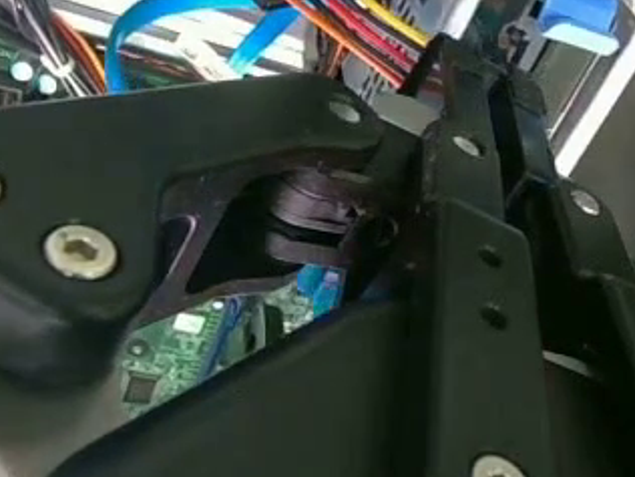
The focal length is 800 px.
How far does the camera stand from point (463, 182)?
109 millimetres

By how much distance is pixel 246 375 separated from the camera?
74 mm

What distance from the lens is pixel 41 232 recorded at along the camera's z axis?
0.073 meters

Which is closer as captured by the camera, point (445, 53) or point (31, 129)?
point (31, 129)

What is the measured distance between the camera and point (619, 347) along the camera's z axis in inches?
3.47

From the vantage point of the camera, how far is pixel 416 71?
0.484 feet

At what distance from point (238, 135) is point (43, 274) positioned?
33 millimetres

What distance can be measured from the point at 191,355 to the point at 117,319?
0.365m

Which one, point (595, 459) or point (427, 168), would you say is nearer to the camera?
point (595, 459)

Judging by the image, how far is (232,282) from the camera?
0.106 metres

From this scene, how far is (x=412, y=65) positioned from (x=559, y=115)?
4.8 centimetres

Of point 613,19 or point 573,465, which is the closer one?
point 573,465

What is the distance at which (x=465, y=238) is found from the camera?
0.090 metres

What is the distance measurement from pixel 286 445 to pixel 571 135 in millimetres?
135

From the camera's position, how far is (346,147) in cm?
10.5

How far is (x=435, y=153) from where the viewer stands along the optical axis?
114 millimetres

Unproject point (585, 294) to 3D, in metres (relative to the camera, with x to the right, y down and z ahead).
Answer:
(0.035, 0.007, 0.102)

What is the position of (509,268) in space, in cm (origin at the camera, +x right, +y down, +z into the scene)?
(2.2, 0.3, 8.9)

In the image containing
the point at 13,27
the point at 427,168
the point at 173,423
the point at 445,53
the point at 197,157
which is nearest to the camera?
the point at 173,423

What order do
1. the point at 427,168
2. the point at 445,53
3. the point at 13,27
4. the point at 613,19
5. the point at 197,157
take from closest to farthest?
the point at 197,157 → the point at 427,168 → the point at 445,53 → the point at 613,19 → the point at 13,27

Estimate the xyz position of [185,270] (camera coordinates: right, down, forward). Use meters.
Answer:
(-0.015, 0.004, 0.100)

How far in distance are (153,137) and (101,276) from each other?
0.074 ft

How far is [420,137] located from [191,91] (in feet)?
0.124
